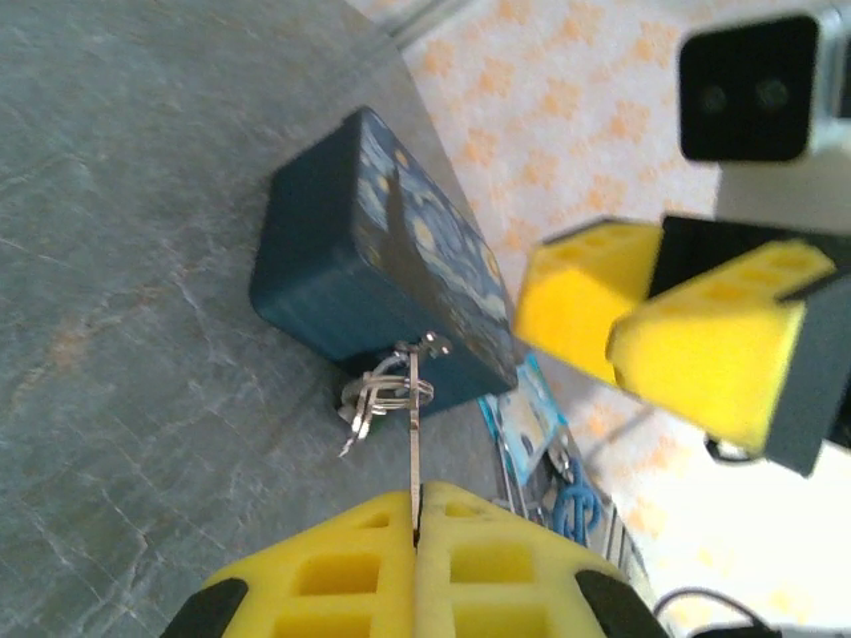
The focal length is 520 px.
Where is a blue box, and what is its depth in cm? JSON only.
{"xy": [334, 254], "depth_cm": 24.7}
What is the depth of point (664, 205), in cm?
65.7
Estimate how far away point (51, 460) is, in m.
0.169
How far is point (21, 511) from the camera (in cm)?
15.7
